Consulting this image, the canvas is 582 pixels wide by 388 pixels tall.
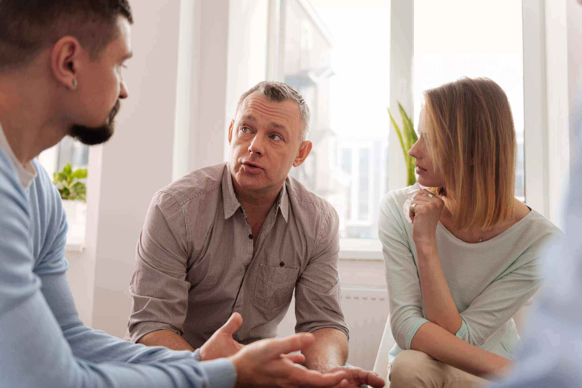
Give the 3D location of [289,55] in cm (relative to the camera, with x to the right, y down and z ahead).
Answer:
(-1, -90, 301)

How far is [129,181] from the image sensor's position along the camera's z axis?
2.44 metres

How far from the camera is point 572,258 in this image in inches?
17.5

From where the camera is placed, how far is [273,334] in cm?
169

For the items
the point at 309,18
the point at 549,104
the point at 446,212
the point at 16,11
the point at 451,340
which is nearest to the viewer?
the point at 16,11

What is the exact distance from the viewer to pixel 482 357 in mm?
1268

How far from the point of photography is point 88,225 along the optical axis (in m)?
2.58

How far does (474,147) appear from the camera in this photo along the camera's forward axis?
4.85ft

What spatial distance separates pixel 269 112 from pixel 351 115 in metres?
1.46

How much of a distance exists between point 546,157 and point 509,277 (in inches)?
57.6

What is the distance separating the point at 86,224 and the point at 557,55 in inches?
105

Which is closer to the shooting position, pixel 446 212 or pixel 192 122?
pixel 446 212

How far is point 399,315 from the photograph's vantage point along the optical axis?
1.41 meters

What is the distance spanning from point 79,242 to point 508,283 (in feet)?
7.35

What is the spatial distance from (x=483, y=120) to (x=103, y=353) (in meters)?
1.25

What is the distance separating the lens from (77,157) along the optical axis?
334 centimetres

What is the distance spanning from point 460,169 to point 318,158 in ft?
5.10

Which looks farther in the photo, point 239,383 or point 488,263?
point 488,263

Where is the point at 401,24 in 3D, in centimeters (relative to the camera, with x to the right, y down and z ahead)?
(67, -102, 281)

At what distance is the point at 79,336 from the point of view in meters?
1.04

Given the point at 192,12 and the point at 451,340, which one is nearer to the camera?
the point at 451,340

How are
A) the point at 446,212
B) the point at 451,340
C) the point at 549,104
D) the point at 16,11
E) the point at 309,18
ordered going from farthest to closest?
the point at 309,18 > the point at 549,104 > the point at 446,212 > the point at 451,340 > the point at 16,11

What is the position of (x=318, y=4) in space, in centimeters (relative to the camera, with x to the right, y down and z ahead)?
(18, -124, 304)
